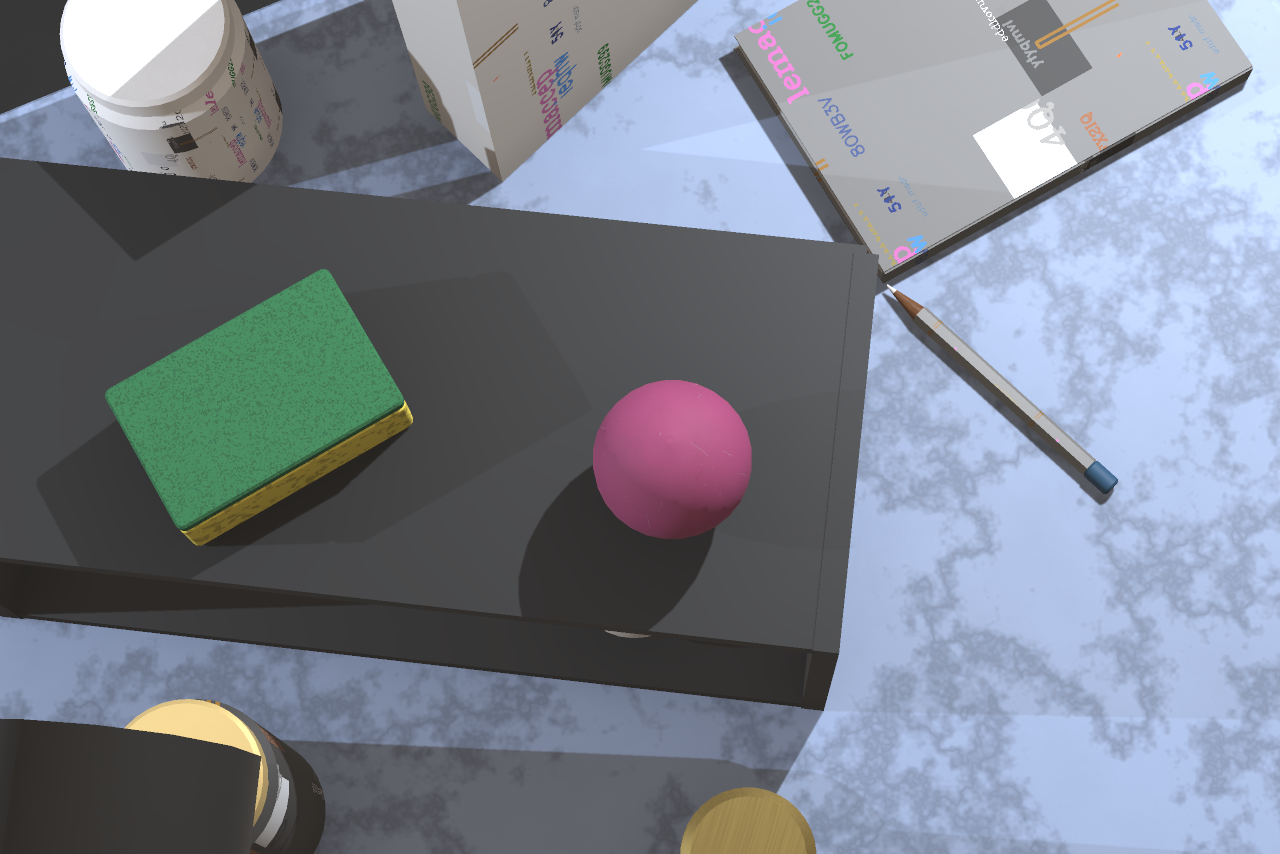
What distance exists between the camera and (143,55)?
103.7 centimetres

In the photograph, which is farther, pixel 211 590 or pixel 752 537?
pixel 211 590

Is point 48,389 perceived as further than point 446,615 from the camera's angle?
No

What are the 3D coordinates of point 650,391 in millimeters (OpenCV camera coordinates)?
(4, -13, 899)

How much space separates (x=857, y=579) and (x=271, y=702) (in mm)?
272

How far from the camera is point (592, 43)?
1.096 metres

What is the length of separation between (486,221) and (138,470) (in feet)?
0.565

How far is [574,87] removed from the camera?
3.677 ft

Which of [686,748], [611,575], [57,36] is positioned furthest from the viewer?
[57,36]

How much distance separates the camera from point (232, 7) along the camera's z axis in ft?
3.480

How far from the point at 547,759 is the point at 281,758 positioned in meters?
0.145

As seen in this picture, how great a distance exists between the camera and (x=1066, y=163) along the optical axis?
111.8 cm

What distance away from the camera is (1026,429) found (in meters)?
1.101

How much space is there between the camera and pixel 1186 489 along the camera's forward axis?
42.96 inches

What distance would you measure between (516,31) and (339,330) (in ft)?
0.561

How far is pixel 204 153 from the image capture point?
1.086 m

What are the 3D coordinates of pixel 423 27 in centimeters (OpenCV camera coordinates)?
(-9.3, -17.2, 102.7)

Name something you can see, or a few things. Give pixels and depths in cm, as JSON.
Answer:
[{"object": "ball", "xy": [672, 459], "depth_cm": 88.2}, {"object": "pencil", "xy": [1008, 394], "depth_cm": 109.7}]
